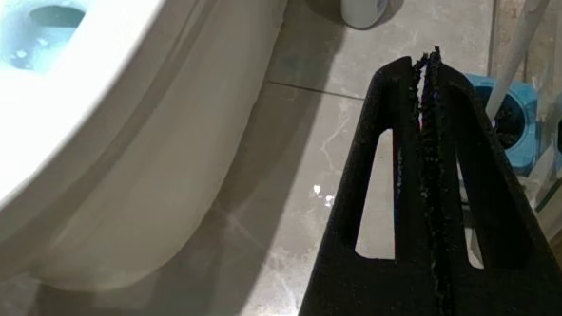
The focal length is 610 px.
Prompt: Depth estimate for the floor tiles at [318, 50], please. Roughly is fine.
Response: 86 centimetres

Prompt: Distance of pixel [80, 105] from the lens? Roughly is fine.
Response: 38 centimetres

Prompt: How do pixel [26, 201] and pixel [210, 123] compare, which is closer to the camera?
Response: pixel [26, 201]

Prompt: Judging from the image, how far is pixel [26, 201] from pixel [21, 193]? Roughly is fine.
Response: 1 centimetre

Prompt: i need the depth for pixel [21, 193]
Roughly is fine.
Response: 36 centimetres

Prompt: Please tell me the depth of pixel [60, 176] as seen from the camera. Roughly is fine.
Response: 38 centimetres

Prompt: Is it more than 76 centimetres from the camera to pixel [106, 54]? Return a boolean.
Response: false

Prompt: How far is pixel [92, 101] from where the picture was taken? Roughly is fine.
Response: 38 centimetres

